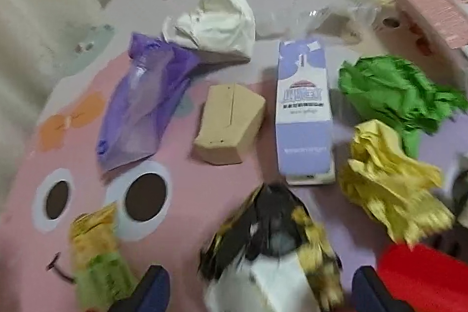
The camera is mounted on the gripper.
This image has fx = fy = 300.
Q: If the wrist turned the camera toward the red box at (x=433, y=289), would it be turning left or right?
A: Right
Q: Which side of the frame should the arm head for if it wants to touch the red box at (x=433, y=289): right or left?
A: Right
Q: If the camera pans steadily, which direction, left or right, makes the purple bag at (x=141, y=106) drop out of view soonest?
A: Right
